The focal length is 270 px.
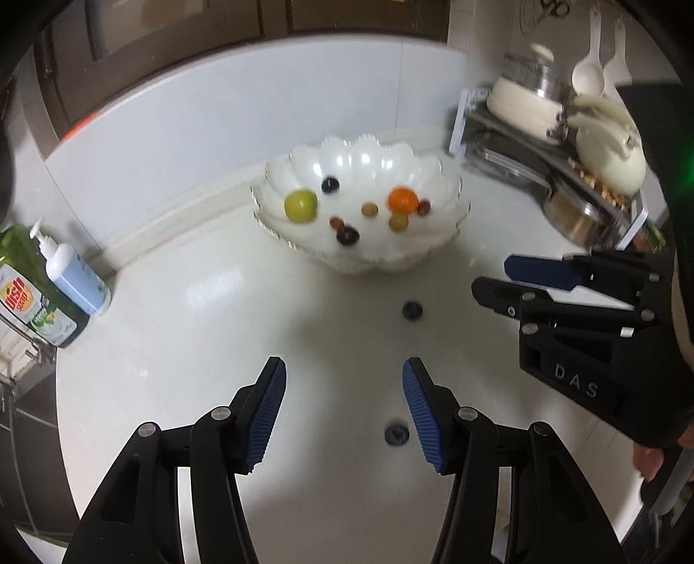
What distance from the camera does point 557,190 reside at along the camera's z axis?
0.349 metres

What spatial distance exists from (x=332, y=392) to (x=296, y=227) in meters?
0.220

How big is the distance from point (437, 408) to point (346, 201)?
0.364 meters

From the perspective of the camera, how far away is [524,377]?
0.807ft

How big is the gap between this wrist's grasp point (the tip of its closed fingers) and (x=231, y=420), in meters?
0.068

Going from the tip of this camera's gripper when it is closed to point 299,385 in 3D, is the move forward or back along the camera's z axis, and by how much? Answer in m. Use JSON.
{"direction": "forward", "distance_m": 0.122}

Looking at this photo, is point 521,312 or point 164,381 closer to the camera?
point 521,312

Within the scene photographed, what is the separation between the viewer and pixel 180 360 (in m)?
0.263

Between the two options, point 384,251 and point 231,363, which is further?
point 384,251

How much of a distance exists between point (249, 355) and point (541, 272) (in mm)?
275

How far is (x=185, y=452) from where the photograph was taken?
61mm

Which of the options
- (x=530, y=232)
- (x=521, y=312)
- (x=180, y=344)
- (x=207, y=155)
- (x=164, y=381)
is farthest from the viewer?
(x=530, y=232)

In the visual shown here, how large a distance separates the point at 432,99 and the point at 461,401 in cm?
54.3

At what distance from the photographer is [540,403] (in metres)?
0.226

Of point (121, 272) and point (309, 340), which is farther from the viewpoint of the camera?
point (121, 272)

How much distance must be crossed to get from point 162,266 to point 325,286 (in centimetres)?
26.0

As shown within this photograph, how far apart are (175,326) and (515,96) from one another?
640 millimetres

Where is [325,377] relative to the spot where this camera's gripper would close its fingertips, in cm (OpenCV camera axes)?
(-1.9, 4.8, 12.7)

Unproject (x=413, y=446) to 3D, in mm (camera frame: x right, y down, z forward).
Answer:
(65, 143, 217)

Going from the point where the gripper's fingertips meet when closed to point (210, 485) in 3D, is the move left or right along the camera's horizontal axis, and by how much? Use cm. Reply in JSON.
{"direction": "left", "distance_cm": 3.2}

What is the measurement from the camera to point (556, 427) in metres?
0.207

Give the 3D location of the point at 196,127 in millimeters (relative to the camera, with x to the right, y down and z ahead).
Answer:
(-207, -235, 278)

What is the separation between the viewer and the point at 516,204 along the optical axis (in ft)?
1.371

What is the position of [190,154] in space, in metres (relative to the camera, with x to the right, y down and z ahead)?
(-0.226, -0.206, 0.305)

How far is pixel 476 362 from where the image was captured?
0.853 ft

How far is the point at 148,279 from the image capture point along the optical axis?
329 millimetres

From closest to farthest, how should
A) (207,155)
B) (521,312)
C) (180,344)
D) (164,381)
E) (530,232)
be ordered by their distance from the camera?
(521,312) → (164,381) → (180,344) → (207,155) → (530,232)
